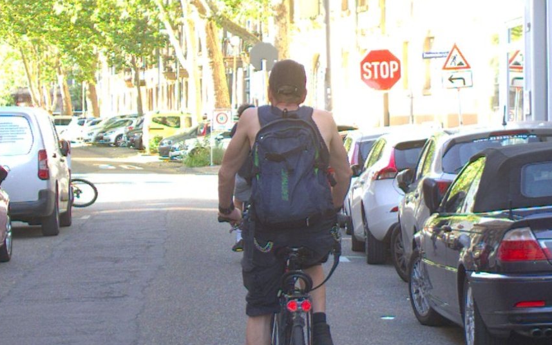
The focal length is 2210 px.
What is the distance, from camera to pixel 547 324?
13.0 meters

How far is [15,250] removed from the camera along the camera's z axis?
2460 cm

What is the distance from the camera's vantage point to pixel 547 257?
13.1 m

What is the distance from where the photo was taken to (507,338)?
1354 cm

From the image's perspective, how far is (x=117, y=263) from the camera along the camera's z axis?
23305 mm

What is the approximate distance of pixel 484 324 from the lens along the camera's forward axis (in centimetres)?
1397

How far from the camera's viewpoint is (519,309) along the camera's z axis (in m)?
13.1
